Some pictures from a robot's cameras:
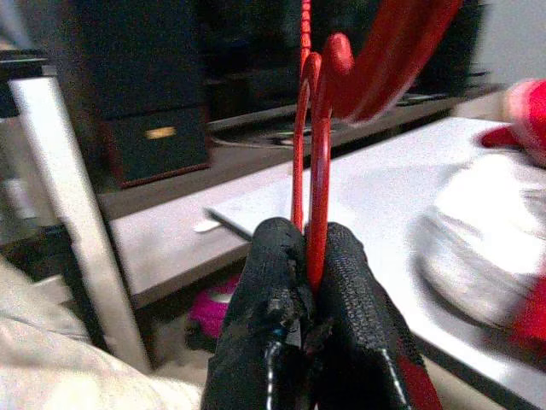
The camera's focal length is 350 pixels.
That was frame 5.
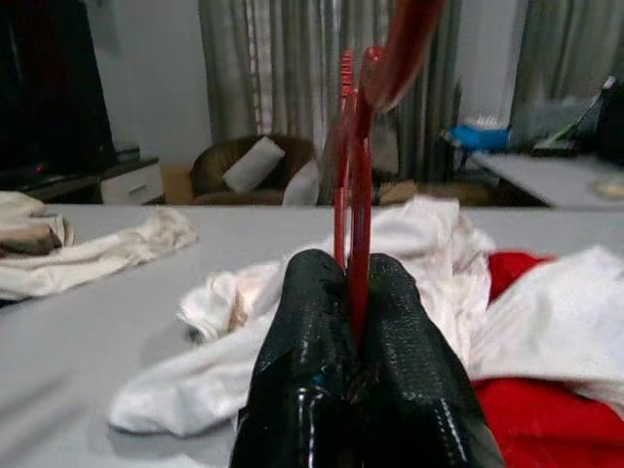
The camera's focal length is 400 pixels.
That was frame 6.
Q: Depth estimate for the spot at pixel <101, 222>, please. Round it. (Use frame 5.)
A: 0.74 m
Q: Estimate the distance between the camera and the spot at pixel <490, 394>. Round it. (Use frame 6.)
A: 0.28 m
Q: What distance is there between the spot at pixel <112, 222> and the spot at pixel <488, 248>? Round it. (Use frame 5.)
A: 0.73 m
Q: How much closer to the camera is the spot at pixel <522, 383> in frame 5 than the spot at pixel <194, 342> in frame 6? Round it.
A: 0.22 m
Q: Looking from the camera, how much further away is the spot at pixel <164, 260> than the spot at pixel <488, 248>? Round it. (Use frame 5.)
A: 0.62 m
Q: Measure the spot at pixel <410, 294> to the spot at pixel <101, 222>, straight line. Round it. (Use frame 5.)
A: 0.66 m
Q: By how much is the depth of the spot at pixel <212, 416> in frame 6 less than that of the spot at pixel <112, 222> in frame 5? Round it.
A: 0.47 m
